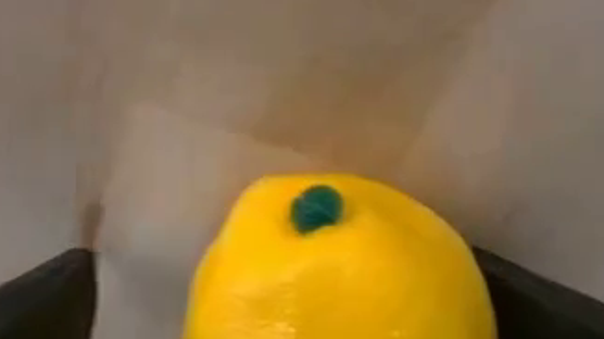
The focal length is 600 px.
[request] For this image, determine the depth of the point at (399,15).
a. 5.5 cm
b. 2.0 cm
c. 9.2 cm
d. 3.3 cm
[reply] c
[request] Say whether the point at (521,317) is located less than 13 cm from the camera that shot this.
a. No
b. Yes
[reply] b
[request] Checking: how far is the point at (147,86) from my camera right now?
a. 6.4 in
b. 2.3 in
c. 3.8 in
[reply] c
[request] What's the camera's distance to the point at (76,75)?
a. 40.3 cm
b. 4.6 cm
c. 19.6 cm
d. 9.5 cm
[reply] d
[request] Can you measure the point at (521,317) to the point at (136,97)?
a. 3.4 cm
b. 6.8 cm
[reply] b
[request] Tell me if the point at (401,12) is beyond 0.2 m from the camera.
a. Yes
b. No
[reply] b
